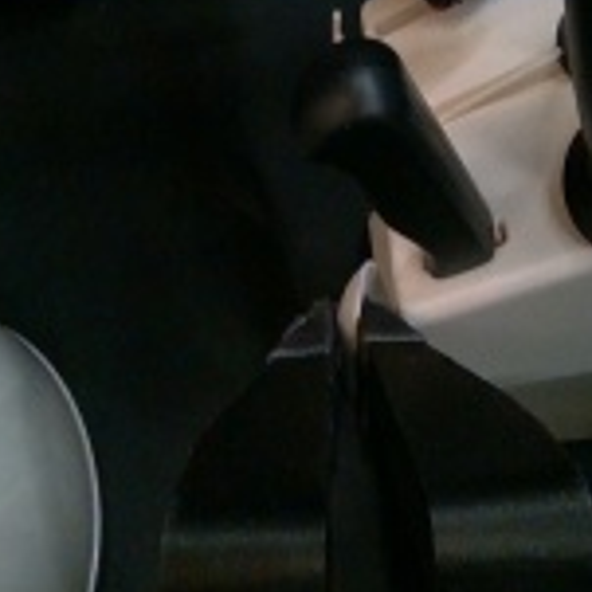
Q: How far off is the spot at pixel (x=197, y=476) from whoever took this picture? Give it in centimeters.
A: 8.1 centimeters.
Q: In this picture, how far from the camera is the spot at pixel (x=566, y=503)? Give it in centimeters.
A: 7.3 centimeters.
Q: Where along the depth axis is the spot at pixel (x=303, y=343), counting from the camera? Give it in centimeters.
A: 11.6 centimeters.
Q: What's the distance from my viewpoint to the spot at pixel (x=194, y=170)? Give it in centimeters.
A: 25.0 centimeters.
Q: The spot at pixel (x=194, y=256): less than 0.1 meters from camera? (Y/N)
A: N.
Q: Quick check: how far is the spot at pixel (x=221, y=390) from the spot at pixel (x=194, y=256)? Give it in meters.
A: 0.042 meters.
